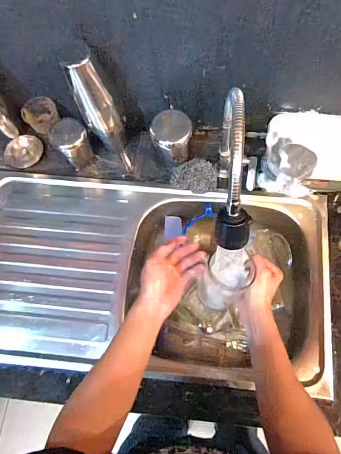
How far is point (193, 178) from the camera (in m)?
0.680
